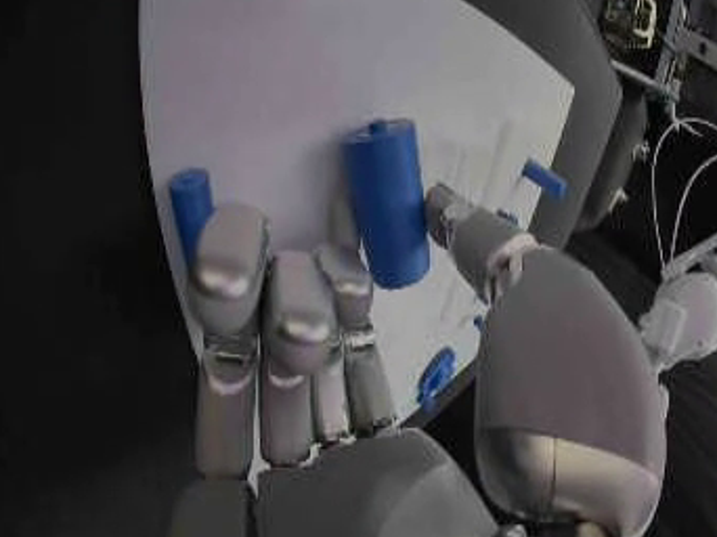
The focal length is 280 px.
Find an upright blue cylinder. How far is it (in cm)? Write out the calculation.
Location: (388, 198)
Edges: (351, 208), (422, 201)
Size in the image = √((422 - 351)² + (208 - 201)²) = 71 px
Actual size ≈ 3.2 cm
Distance from the camera = focal length · actual size / size in the image = 280 · 3.2 / 71 = 12.6 cm
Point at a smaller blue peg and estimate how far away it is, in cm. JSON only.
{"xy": [189, 208], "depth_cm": 7.7}
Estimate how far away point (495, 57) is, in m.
0.156
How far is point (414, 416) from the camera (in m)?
0.398
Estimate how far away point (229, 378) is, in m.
0.074
